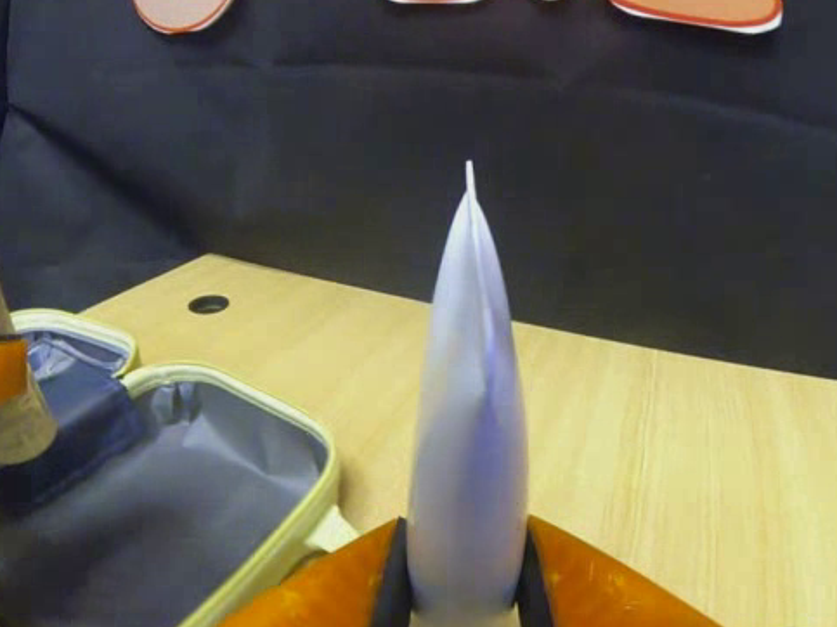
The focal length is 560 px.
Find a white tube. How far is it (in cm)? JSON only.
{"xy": [465, 406], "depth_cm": 9.9}
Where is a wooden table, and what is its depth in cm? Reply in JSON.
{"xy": [759, 510], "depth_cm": 36.8}
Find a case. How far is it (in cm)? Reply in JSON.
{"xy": [153, 501], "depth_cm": 34.9}
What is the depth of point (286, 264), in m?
0.711
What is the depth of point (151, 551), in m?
0.308
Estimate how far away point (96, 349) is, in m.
0.458
